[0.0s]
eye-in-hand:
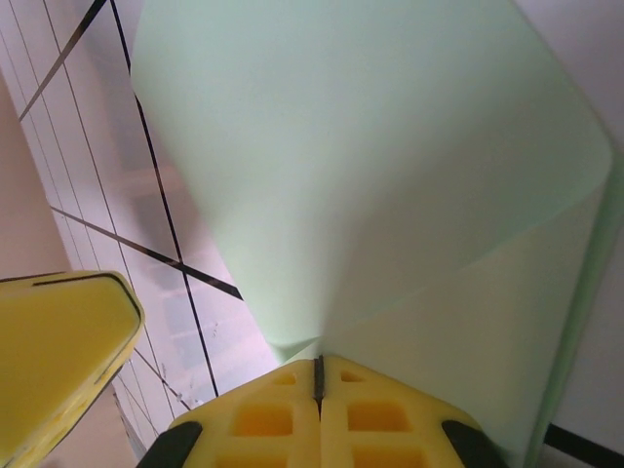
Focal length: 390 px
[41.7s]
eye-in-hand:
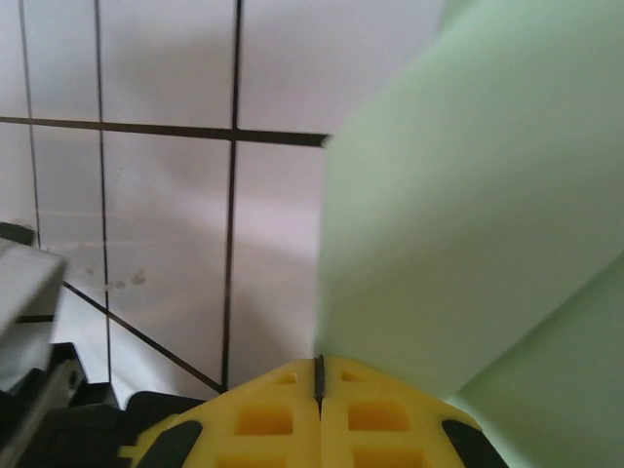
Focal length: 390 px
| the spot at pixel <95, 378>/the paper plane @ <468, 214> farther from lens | The spot at pixel <95, 378> |
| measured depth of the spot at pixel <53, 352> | 5in |
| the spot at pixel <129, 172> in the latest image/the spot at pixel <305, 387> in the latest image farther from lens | The spot at pixel <129, 172> in the latest image |
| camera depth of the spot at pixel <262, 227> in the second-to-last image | 4in |
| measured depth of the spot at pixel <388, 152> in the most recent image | 4in |
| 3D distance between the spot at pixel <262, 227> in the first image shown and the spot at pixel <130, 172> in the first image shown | 4in |
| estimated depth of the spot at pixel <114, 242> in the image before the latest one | 9in |
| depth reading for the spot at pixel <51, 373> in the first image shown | 3in |
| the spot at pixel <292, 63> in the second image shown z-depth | 4in |
